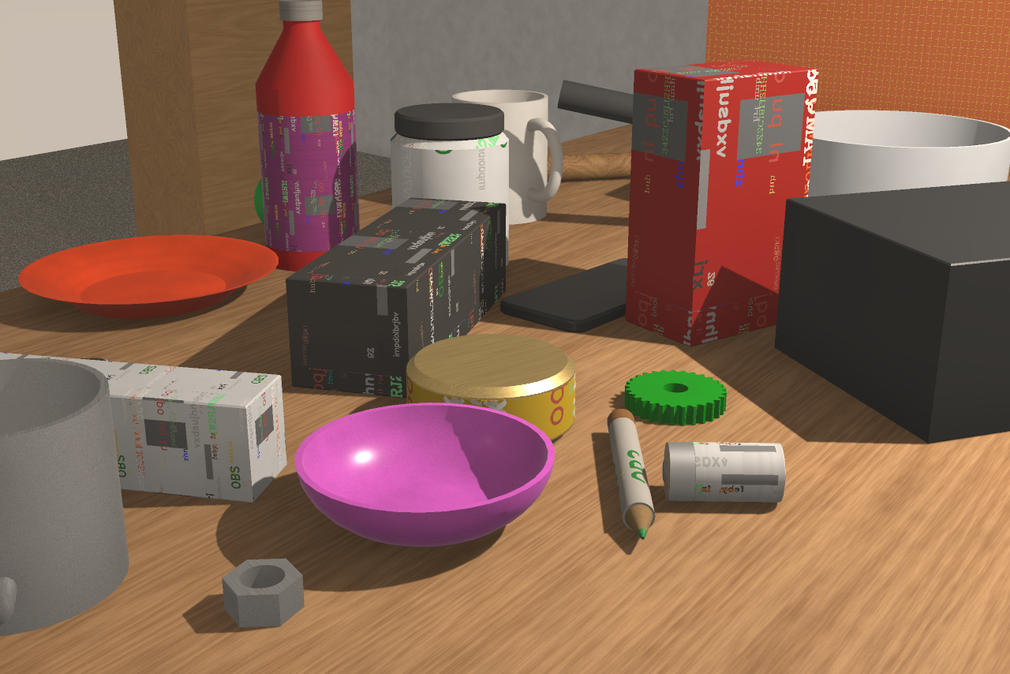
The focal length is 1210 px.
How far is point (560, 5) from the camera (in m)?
4.58
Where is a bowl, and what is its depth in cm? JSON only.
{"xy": [424, 472], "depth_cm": 54.9}
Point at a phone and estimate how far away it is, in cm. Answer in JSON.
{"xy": [574, 299], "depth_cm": 78.7}
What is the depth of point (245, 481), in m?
0.53
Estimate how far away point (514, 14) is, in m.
4.76
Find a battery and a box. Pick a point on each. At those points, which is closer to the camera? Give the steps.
Battery: at (723, 472), depth ≈ 52.0 cm
Box: at (714, 193), depth ≈ 70.0 cm
Depths: 52.0 < 70.0
Closer: battery
